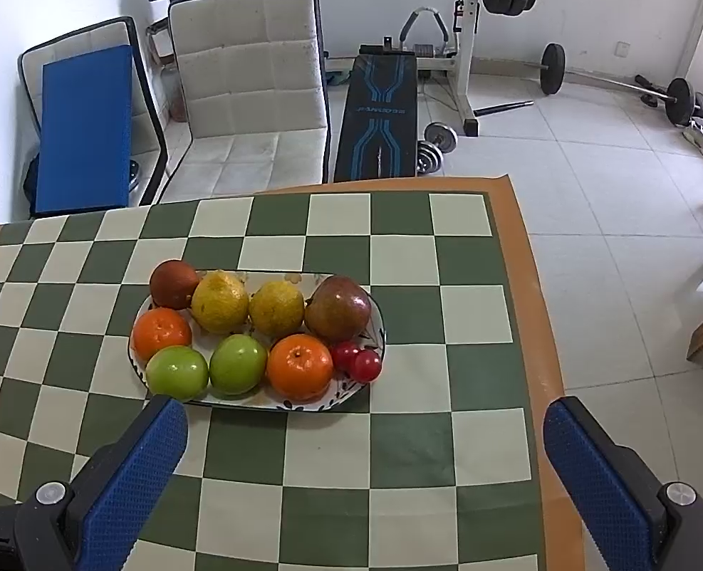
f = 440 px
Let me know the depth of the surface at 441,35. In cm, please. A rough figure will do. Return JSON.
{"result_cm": 195}
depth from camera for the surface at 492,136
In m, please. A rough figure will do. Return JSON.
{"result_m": 1.85}
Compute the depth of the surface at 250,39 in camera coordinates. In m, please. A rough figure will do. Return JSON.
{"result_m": 0.99}
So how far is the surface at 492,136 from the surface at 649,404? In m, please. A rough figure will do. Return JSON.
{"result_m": 1.33}
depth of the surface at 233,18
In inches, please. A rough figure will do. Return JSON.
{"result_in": 37}
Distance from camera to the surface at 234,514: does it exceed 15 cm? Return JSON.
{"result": true}
